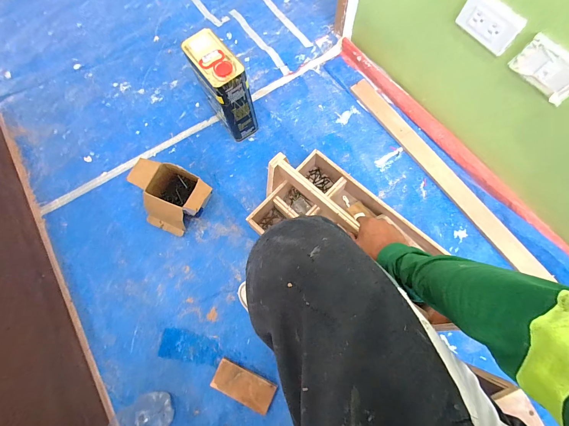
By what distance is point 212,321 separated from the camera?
0.709 m

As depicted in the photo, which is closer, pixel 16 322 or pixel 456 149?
pixel 16 322

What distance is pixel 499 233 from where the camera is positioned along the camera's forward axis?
715mm

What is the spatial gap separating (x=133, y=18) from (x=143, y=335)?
1.054 m

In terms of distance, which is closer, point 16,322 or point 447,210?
point 16,322

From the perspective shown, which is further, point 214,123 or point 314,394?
point 214,123

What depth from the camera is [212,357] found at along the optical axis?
2.247 feet

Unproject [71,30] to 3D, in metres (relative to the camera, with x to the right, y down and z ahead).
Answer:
(-0.746, -0.639, 0.954)

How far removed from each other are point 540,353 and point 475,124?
2.356 feet

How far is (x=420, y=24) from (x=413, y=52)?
7.5 cm

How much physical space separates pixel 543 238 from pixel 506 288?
60.2cm

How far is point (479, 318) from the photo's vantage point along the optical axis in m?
0.290

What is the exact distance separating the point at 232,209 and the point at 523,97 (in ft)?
2.436

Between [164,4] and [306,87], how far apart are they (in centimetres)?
61.2

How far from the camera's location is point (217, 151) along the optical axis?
0.838m

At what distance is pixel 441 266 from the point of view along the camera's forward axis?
0.362m

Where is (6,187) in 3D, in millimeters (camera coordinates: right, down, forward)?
(-773, -72, 758)

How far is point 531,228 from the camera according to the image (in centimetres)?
69.7

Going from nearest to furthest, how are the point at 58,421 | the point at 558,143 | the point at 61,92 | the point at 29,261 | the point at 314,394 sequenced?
the point at 314,394, the point at 58,421, the point at 558,143, the point at 29,261, the point at 61,92

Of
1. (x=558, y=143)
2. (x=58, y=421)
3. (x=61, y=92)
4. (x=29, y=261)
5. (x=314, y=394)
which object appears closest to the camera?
(x=314, y=394)

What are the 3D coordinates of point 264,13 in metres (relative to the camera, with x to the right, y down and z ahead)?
(-0.072, -0.701, 0.958)

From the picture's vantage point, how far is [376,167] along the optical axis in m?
0.805

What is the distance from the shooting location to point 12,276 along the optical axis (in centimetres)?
63.3
